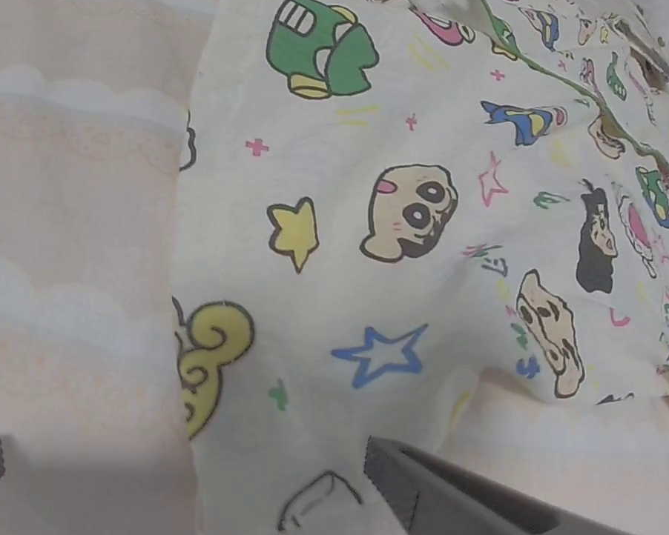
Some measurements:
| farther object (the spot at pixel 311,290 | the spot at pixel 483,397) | spot at pixel 483,397 |
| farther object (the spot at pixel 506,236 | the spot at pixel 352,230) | spot at pixel 506,236 |
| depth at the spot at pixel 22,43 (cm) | 10.6 |
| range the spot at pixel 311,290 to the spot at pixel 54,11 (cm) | 16.4 |
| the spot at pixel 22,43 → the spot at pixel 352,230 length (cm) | 15.1 |
